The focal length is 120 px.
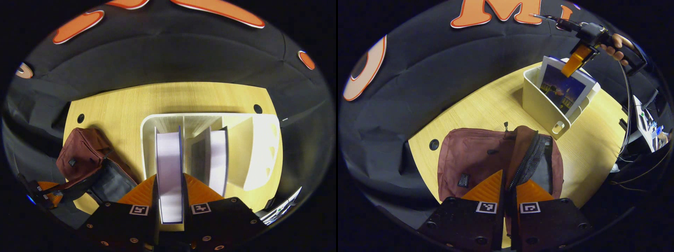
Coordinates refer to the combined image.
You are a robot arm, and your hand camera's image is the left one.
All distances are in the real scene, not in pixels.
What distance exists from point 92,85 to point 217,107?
48.5 centimetres

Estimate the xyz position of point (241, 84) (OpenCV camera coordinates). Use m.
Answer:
(0.353, -0.229, 0.431)

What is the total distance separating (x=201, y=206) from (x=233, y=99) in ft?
1.56

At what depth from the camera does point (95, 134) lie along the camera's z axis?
349mm

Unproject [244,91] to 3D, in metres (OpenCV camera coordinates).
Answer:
(0.361, -0.188, 0.422)

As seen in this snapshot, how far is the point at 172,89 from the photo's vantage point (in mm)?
443

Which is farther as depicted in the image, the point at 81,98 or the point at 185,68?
the point at 81,98

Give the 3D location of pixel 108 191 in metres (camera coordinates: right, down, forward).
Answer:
(-0.225, 0.278, 0.320)

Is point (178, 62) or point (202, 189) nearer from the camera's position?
point (202, 189)

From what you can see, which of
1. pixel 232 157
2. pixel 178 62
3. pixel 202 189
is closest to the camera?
pixel 202 189

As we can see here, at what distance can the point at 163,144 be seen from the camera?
0.506ft

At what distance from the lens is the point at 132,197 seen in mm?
83

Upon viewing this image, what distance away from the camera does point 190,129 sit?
0.30m

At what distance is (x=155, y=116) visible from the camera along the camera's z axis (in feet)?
0.71

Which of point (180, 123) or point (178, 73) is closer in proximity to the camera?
point (180, 123)

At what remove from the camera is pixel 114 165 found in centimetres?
31.7

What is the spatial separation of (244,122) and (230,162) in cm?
16.4

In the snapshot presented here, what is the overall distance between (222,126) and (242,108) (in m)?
0.28

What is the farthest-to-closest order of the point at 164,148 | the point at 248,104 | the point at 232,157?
the point at 248,104 → the point at 232,157 → the point at 164,148

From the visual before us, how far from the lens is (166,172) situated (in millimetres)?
140

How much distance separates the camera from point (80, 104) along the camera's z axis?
468mm

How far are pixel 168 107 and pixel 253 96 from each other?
41.6cm

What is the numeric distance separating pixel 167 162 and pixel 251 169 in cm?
22.3
